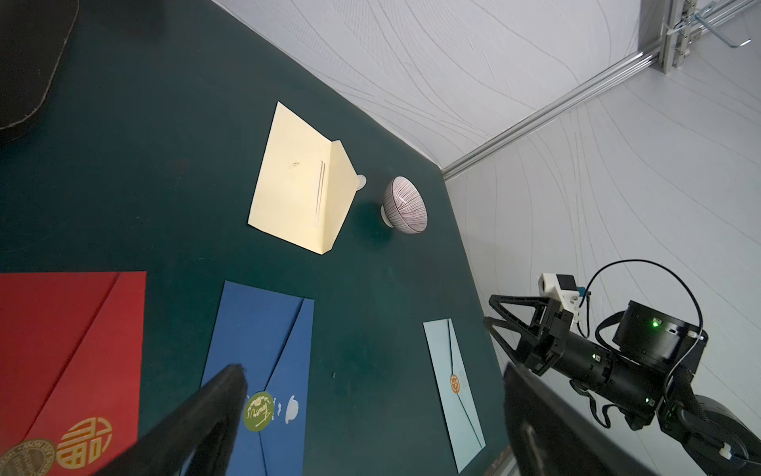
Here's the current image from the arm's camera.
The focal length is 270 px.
With respect to the round green-gold sticker at x=260, y=405, the striped bowl at x=394, y=207 is positioned to the right in the frame.
Sliding the round green-gold sticker at x=260, y=405 over to the striped bowl at x=394, y=207 would move it in the image in this vertical direction: up.
In the image, the sideways direction toward the cream envelope at x=307, y=182 for the gripper is left.
Sliding the cream envelope at x=307, y=182 over to the round green-gold sticker at x=260, y=405 would move it in the image in this vertical direction: down.
